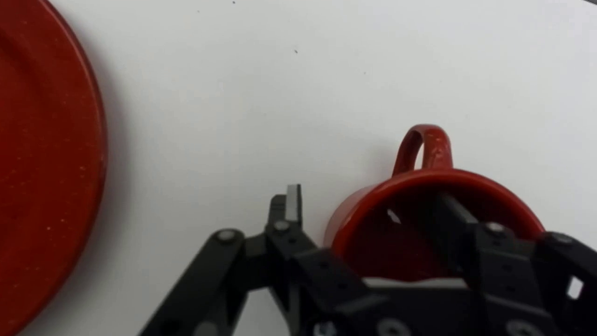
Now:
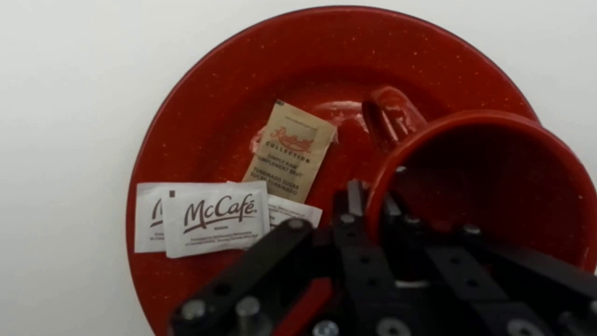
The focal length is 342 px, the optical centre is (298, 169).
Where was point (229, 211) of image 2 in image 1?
out of view
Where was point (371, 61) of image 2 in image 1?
out of view
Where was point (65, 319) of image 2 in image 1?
out of view
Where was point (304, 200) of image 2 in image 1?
out of view
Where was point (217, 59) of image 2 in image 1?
out of view
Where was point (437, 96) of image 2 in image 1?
[38, 73]
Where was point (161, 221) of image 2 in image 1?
out of view
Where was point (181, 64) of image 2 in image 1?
out of view
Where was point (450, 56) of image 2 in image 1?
[51, 37]
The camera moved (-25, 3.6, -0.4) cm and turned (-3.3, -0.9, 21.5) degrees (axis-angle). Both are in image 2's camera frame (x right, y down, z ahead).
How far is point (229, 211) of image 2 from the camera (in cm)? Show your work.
Same point in image 1: out of view, so can't triangulate
Depth by eye ≈ 20.9 cm
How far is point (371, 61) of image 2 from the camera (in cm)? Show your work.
Same point in image 1: out of view, so can't triangulate
Depth by eye ≈ 21.0 cm
